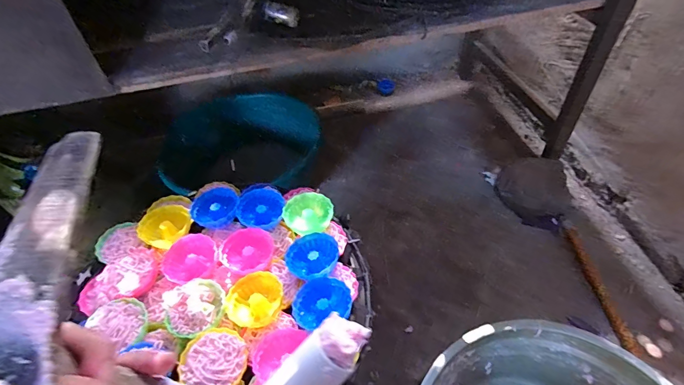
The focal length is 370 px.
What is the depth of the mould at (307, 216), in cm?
47.3
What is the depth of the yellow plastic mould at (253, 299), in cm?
41.2
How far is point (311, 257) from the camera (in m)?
0.423
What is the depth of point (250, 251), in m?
0.438
